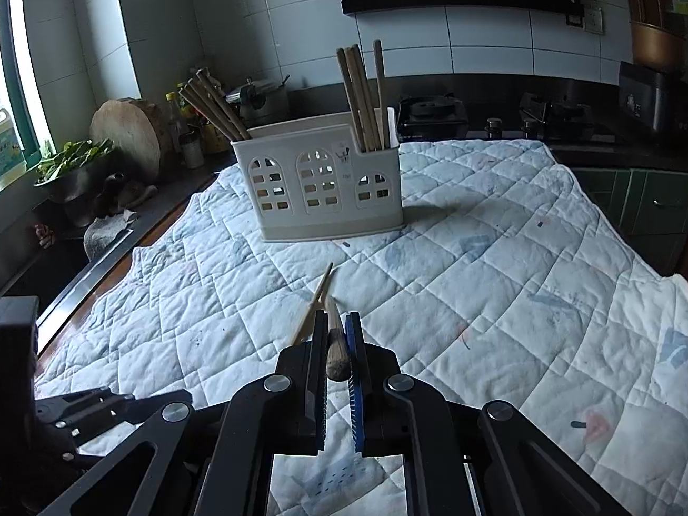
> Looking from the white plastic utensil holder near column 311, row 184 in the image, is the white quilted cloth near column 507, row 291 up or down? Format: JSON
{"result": "down"}
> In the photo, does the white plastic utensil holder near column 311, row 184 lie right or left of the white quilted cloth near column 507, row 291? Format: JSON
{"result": "left"}
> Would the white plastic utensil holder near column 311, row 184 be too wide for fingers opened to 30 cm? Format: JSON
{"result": false}
